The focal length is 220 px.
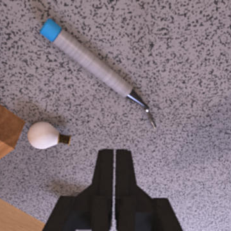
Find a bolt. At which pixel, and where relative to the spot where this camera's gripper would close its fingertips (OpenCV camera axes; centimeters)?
[150,117], offset (3.5, -2.6, 8.4)

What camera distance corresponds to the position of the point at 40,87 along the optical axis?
19.3cm

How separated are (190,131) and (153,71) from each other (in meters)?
0.087

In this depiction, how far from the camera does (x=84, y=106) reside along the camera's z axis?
208mm

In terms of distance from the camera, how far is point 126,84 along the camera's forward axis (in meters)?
0.183

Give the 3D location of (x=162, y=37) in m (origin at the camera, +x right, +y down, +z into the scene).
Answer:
(0.036, -0.060, 0.167)

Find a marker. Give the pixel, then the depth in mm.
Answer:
[89, 60], 165 mm

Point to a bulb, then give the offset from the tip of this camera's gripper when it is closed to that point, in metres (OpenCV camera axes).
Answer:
[45,135], offset (-0.064, -0.008, 0.072)

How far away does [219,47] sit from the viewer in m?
0.174

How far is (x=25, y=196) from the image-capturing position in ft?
1.019

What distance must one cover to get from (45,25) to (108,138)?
13.1 centimetres

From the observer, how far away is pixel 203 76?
0.627 ft

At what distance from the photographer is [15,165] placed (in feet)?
0.865

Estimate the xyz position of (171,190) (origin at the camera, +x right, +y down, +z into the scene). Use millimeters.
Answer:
(80, 107, 311)

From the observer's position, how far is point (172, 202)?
0.334m
